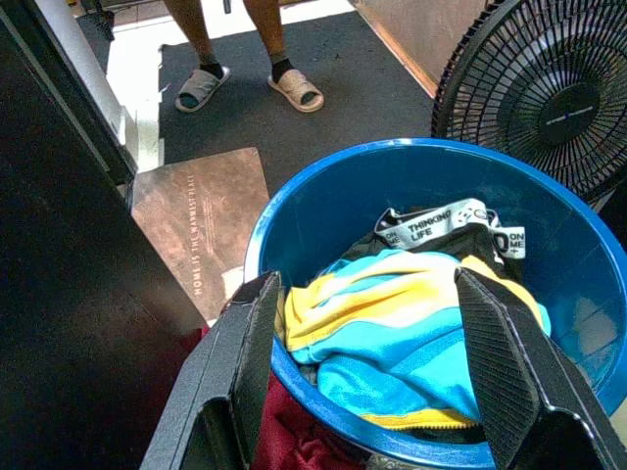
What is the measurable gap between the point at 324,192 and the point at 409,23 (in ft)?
3.602

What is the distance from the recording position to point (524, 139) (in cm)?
51.8

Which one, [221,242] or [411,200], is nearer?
[411,200]

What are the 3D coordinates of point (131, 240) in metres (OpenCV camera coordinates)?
(-0.182, 0.004, 0.393)

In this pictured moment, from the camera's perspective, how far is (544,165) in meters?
0.549

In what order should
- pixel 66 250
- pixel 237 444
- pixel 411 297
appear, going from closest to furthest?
pixel 237 444 → pixel 66 250 → pixel 411 297

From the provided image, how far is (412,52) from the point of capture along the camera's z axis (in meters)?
1.305

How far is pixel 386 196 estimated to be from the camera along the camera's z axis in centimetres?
46.7

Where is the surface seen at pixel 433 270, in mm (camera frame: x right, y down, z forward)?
(106, 32, 366)

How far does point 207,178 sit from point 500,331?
111.6 cm

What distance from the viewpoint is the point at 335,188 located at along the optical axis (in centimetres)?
43.2

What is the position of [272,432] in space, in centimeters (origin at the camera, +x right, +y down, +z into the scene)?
(-4.9, 21.7, 44.3)

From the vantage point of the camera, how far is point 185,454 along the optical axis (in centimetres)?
6.2

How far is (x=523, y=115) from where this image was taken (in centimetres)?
49.9

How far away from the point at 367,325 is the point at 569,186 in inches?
16.50

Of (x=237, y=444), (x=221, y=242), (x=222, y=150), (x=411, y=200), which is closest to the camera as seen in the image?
(x=237, y=444)

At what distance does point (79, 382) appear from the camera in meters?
0.233

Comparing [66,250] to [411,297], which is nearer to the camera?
[66,250]

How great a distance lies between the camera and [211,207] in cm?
106.4

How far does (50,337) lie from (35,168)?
0.350 ft

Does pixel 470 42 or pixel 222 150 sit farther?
pixel 222 150

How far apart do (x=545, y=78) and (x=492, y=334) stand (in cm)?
50.2

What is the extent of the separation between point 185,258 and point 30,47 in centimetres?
55.2
